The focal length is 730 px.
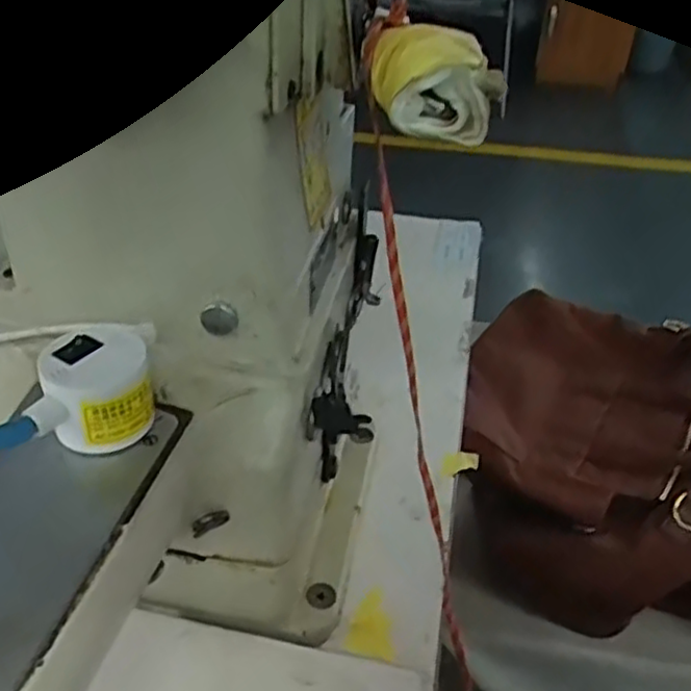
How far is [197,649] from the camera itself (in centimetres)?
33.2

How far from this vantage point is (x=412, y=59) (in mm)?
225

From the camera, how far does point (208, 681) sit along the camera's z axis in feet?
1.059

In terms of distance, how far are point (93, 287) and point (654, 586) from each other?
1.613ft

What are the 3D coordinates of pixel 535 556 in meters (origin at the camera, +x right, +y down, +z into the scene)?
(0.159, 0.176, 0.612)

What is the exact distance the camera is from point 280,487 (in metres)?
0.314

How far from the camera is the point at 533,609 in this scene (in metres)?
0.620

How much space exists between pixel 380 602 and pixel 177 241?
228 mm

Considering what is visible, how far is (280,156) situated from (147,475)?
124 mm

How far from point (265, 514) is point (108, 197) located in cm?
14.9

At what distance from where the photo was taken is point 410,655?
0.377m

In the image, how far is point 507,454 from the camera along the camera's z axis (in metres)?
0.647

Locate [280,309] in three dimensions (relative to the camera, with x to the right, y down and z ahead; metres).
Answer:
(-0.025, -0.014, 0.286)

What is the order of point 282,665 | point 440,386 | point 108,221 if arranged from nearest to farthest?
point 108,221 → point 282,665 → point 440,386

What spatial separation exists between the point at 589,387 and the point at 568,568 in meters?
0.204

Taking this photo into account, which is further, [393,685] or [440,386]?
[440,386]

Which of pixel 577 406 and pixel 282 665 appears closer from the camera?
pixel 282 665

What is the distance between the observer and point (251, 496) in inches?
12.30

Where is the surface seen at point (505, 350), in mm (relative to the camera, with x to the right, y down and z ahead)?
(164, 5, 751)

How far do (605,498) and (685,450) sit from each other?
10.4 cm

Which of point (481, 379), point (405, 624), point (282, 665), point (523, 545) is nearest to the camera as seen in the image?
point (282, 665)

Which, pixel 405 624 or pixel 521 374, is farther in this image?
pixel 521 374

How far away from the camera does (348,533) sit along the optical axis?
417 millimetres
